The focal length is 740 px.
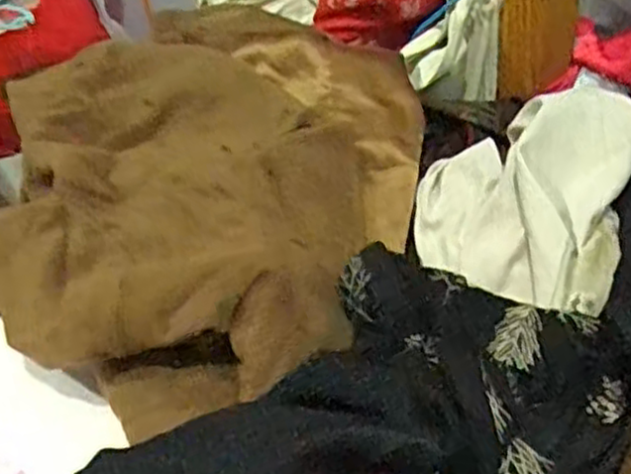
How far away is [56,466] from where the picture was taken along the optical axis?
0.630 meters

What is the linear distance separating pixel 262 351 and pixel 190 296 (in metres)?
0.068

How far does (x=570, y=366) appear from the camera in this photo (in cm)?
50.1

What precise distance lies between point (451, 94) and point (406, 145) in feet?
0.415

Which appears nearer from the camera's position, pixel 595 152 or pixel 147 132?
pixel 595 152

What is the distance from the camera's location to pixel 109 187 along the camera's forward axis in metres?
0.727

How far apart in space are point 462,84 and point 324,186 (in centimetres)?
22.3

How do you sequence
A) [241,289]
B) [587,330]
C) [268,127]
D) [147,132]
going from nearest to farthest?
[587,330], [241,289], [268,127], [147,132]

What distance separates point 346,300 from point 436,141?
20.8 cm

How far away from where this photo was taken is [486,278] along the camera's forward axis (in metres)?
0.576

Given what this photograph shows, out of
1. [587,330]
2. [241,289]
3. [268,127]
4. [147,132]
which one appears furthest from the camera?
[147,132]

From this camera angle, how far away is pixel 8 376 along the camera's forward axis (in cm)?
68.9

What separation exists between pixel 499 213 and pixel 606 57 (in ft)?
0.787

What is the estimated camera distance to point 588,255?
54.2cm

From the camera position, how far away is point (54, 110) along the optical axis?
0.798 m

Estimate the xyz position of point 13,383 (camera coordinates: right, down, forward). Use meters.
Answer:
(-0.269, 0.130, 0.684)

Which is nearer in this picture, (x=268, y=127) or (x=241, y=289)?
(x=241, y=289)

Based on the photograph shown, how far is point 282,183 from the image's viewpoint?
64.5cm

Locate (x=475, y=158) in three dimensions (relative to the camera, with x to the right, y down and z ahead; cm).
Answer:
(14.0, -6.9, 63.4)

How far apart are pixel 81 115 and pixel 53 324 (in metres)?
0.280

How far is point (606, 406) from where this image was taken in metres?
0.487

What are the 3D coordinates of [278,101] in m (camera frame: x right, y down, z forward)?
(-0.036, -0.133, 0.720)

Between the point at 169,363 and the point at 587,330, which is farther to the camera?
the point at 169,363
